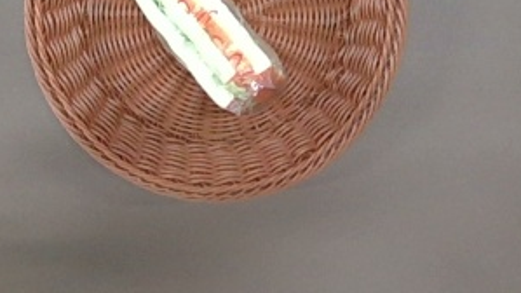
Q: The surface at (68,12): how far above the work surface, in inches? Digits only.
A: 1.0
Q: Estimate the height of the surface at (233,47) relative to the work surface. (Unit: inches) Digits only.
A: 4.5
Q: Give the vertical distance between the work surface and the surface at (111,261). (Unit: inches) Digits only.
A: 0.0
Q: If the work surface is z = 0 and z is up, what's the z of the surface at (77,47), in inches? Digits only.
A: 0.9
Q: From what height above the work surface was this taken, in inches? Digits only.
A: 23.0
